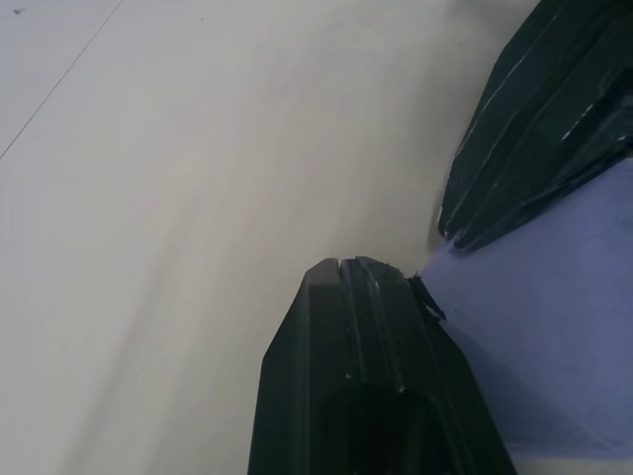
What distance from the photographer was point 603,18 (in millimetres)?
70

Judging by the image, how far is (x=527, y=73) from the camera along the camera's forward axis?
0.252 ft

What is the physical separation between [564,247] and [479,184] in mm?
21

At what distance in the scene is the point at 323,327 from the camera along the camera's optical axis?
6.3cm

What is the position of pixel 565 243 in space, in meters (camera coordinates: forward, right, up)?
(0.078, 0.050, -0.001)

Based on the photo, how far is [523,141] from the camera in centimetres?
7.4

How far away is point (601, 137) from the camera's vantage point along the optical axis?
0.225 feet

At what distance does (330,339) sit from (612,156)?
0.061 metres

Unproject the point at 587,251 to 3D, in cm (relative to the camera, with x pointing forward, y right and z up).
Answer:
(7.6, 5.3, -0.3)

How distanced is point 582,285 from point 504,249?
0.015 metres

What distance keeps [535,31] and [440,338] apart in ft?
0.216

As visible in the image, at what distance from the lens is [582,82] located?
0.229 ft

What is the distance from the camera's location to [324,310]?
0.066 meters

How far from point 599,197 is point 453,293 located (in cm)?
3.5

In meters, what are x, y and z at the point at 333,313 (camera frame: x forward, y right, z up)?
(0.065, 0.003, -0.013)

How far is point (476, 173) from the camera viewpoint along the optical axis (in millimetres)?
79

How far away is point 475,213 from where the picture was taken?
78 millimetres
